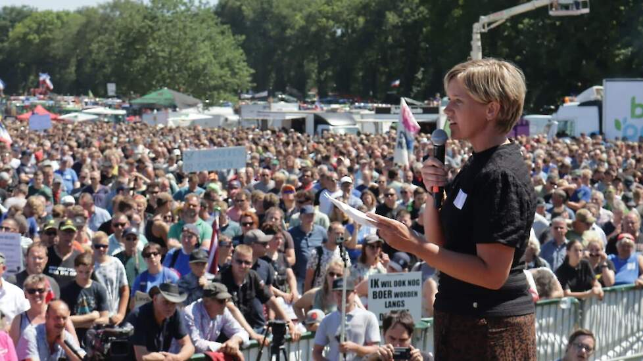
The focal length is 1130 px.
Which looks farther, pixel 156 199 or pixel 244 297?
pixel 156 199

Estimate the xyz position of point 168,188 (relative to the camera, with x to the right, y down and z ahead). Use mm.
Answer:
(-2094, 113, 15508)

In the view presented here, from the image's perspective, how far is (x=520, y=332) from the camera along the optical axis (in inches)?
121

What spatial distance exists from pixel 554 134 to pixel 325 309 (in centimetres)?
2888

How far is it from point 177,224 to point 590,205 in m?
4.98

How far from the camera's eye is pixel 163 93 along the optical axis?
5600cm

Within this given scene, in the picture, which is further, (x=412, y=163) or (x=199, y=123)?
(x=199, y=123)

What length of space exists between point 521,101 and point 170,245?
327 inches

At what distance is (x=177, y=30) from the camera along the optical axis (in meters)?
75.8

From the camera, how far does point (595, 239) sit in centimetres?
1098

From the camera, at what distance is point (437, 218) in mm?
3160

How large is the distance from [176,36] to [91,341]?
70.0m

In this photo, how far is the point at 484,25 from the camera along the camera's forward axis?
34.7 m

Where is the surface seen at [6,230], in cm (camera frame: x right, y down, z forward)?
(-294, 46, 1055)

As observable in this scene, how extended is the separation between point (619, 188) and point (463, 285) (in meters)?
14.4

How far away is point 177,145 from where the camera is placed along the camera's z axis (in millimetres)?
30172

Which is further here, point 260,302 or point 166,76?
point 166,76

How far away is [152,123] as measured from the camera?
5775cm

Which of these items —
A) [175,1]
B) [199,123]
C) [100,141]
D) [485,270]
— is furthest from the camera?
[175,1]

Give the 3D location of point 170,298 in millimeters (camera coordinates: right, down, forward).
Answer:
(-974, 766, 7309)

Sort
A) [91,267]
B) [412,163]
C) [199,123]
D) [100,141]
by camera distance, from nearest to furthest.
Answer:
[91,267] < [412,163] < [100,141] < [199,123]

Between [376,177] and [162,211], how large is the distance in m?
5.82

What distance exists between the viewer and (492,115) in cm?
301
